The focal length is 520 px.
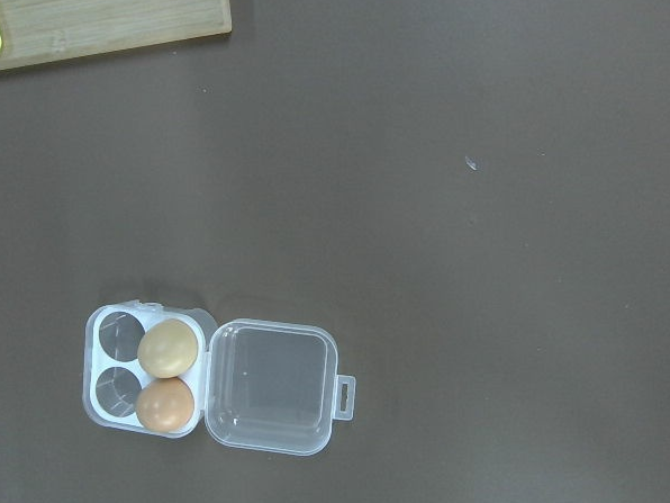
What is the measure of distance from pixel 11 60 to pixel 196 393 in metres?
0.315

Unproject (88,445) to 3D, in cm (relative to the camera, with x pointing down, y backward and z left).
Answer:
(17.6, -47.0, 22.4)

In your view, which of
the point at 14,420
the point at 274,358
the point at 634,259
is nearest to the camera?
the point at 634,259

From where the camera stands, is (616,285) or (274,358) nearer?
(616,285)

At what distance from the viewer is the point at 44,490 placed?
482 mm

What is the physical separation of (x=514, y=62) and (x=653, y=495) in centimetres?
34.4

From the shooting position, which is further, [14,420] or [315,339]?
[14,420]

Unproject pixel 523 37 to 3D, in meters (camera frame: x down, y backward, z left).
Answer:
(-0.156, -0.380, -0.137)

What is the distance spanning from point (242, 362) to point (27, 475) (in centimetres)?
24.7

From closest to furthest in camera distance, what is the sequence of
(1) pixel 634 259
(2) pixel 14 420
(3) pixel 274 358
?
(1) pixel 634 259, (3) pixel 274 358, (2) pixel 14 420

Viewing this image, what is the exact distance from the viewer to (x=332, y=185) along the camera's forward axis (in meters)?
0.413

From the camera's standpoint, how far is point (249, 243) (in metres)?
0.429

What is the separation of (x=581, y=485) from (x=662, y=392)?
9.5 centimetres

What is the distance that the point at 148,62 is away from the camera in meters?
0.428

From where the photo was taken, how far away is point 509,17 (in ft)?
1.248

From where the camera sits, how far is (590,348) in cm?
39.3

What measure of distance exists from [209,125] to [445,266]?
0.221m

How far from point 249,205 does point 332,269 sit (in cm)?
8.6

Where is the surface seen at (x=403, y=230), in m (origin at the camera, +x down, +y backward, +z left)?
(-0.017, -0.408, -0.053)

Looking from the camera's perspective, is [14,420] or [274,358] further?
[14,420]

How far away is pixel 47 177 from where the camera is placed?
1.486ft

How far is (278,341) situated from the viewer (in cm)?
42.9

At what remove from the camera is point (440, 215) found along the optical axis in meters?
0.402
